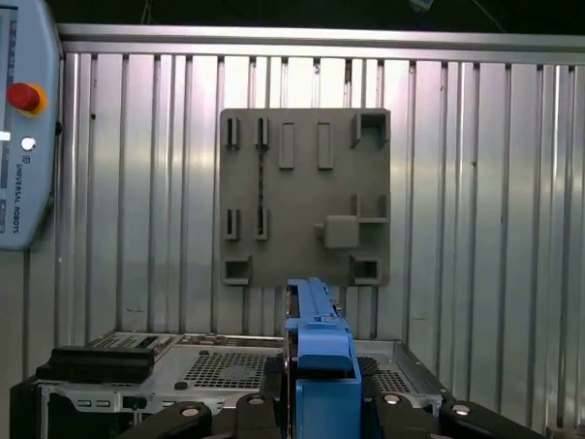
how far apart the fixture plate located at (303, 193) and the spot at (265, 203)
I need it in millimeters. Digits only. 48
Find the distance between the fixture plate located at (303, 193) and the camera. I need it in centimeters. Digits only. 47.3
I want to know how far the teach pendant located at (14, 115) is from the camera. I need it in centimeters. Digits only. 44.6
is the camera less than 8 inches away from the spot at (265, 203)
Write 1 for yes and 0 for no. 0
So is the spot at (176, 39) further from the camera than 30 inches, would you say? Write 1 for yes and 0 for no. 0
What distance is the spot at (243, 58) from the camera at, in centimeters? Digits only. 48.5
